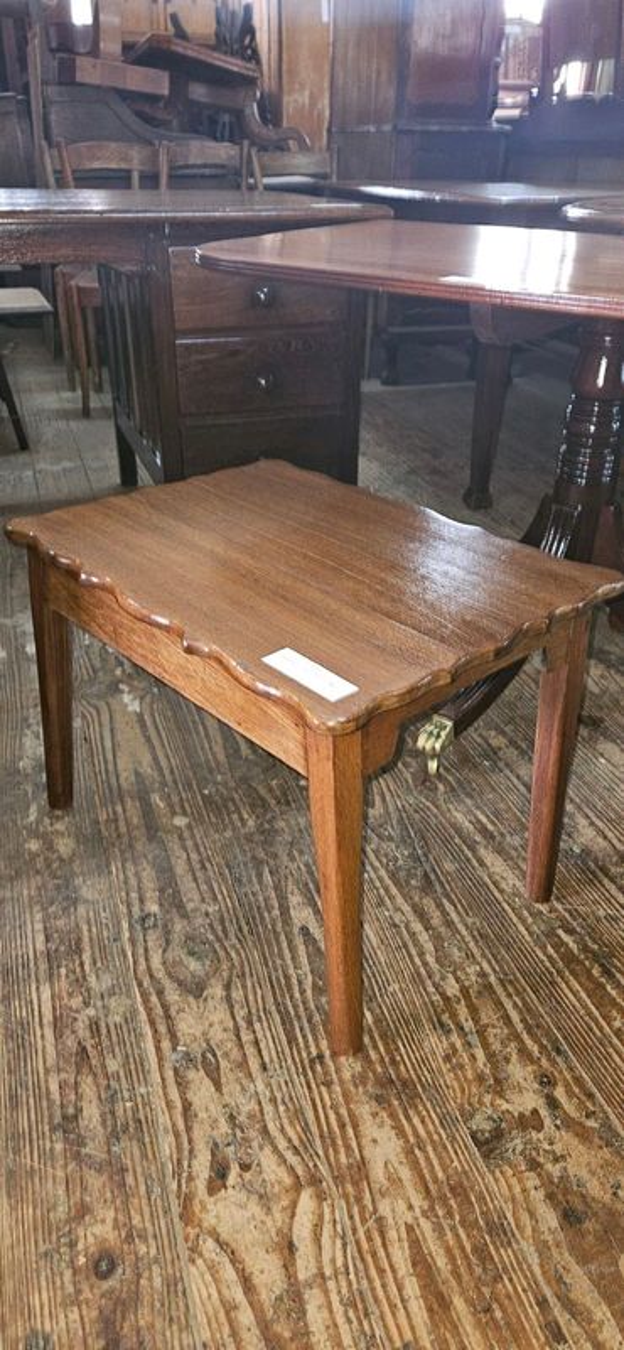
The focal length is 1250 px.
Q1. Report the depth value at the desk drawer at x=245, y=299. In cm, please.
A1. 255.8 cm.

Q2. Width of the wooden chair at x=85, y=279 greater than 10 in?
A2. yes

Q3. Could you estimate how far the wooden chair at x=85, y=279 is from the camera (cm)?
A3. 375.0 cm, roughly.

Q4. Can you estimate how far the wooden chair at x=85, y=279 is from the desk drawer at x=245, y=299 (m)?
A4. I'd say 1.377 m.

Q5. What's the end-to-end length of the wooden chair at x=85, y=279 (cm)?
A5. It's about 82.4 cm long.

